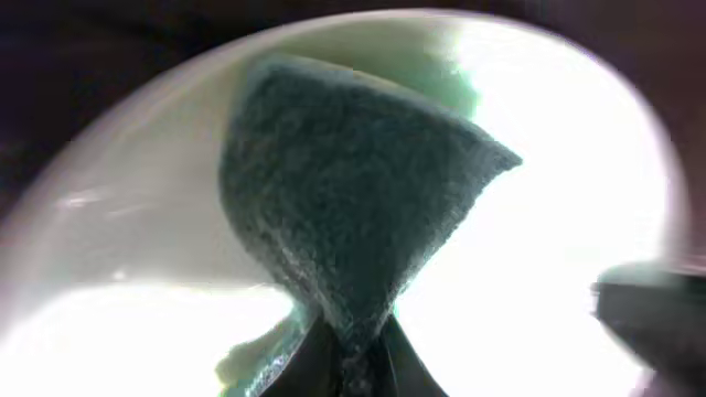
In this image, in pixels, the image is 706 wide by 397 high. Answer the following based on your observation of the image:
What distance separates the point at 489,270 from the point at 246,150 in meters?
0.09

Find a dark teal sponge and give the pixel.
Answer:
(353, 210)

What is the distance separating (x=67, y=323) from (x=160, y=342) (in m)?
0.02

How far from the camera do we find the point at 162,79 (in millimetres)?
75

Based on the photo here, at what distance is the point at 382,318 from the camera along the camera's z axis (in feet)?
0.27

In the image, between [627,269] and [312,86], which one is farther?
[627,269]

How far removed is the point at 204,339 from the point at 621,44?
0.15 meters

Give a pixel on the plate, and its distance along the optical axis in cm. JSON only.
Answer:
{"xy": [552, 254], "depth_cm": 13.0}

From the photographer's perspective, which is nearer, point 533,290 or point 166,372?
point 166,372

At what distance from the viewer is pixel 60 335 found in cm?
8.4

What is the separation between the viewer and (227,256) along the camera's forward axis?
9.2 cm

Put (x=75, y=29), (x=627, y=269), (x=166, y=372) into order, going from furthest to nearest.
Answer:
(x=627, y=269)
(x=166, y=372)
(x=75, y=29)

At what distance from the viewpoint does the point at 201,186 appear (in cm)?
8.6

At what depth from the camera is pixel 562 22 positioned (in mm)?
101

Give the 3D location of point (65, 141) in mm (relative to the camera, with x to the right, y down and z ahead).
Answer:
(-63, -12, 77)

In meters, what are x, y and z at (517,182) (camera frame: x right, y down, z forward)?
(0.055, -0.006, 0.122)

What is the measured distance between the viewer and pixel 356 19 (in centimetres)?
8.5

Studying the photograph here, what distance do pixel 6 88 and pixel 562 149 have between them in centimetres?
14.7

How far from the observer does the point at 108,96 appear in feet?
0.25
